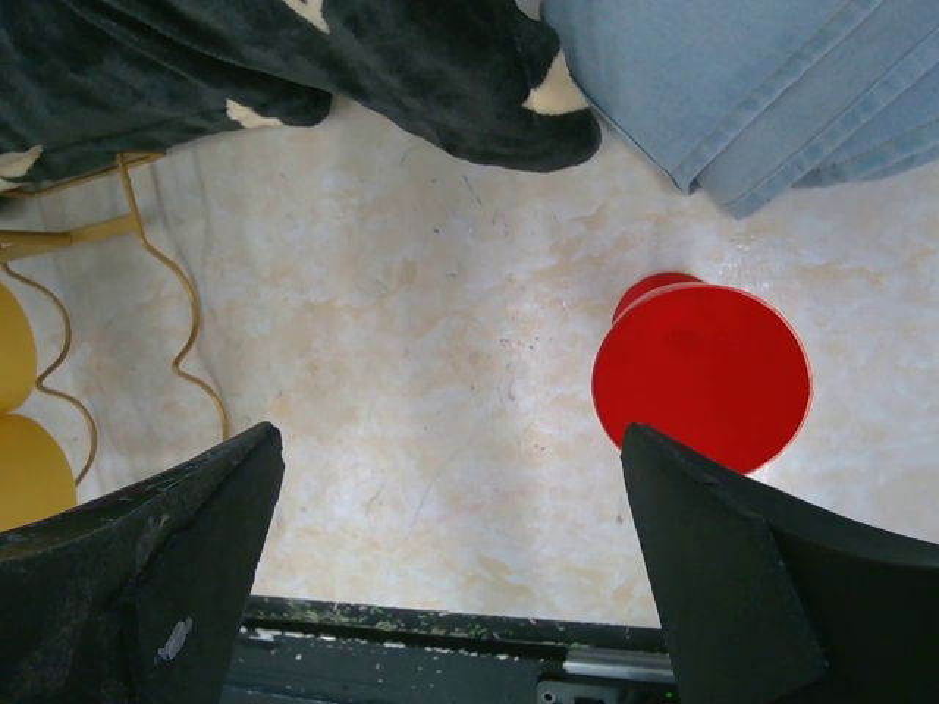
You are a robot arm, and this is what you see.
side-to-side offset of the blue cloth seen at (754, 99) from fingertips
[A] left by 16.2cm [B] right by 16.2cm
B
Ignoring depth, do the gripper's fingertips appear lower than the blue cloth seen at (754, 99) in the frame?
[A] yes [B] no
A
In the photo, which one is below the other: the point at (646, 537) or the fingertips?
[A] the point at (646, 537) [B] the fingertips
A
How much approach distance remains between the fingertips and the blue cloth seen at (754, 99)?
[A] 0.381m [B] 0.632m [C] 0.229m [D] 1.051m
C
